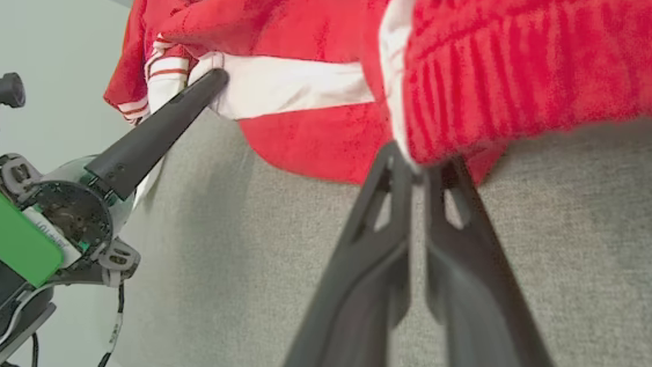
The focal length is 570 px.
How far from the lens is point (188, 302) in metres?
0.378

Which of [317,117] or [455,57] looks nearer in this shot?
[455,57]

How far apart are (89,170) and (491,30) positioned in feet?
0.820

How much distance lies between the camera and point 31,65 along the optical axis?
0.979 m

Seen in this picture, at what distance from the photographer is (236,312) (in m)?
0.314

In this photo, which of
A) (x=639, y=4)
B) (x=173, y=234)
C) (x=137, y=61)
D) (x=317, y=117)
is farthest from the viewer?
(x=137, y=61)

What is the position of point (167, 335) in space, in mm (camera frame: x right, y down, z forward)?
(-102, 98, 408)

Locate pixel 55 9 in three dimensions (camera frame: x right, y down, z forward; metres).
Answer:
(-0.461, -0.299, 1.005)

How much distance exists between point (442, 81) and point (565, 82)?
1.7cm

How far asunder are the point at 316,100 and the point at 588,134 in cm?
11.2

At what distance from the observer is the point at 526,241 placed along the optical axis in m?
0.152

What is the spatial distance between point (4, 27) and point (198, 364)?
0.837 metres

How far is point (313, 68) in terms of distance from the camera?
0.230 m

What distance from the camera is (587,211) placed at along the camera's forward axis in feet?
0.448

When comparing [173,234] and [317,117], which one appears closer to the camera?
[317,117]

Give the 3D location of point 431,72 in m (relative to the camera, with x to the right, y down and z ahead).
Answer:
(0.015, -0.016, 0.080)

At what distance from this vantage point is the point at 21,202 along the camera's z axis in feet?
0.885

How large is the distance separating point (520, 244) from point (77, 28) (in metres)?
1.032

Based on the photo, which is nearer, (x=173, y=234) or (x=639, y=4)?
(x=639, y=4)

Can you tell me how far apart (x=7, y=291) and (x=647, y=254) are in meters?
0.268

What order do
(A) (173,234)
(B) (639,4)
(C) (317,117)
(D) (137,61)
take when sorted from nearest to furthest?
(B) (639,4), (C) (317,117), (A) (173,234), (D) (137,61)

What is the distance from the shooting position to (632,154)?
0.128 meters

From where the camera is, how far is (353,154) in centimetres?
21.2
